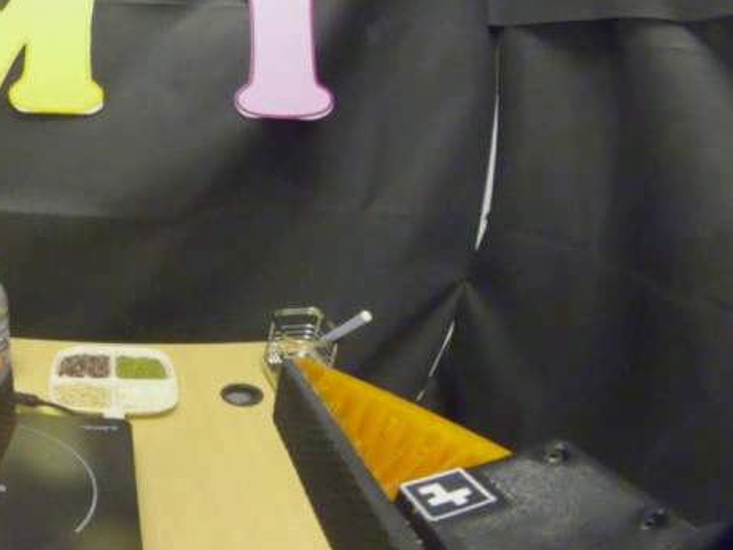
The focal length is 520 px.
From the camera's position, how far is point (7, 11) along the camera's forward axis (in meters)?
0.527

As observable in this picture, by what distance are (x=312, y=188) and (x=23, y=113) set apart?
0.494 meters

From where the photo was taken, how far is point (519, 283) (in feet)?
3.082

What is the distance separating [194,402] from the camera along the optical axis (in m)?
0.587

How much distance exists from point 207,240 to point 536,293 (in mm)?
601

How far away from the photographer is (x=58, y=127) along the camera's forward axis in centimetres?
63.3

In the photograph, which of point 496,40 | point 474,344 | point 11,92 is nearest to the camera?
point 11,92

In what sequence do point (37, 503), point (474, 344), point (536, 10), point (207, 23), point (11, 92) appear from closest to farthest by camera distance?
point (37, 503) → point (11, 92) → point (207, 23) → point (536, 10) → point (474, 344)

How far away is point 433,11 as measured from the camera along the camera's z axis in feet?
2.732

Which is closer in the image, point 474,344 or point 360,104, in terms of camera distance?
point 360,104

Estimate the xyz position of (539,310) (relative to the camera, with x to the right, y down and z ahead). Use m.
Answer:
(0.327, 0.087, 0.896)

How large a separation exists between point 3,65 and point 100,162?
0.786 feet

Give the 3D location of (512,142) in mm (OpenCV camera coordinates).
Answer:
(294, -253, 915)

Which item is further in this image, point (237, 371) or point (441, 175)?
point (441, 175)

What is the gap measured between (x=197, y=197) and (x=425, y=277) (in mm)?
479

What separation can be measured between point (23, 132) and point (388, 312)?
0.754 m

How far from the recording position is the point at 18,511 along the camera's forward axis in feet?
1.016

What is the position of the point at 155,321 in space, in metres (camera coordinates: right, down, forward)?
(-0.352, 0.098, 0.819)

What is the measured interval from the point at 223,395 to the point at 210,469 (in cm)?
15.3

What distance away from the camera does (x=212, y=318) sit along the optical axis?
0.861 metres

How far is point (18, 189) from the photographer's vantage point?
2.073ft

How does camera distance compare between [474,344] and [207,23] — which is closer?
[207,23]

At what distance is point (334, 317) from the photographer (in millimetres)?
960
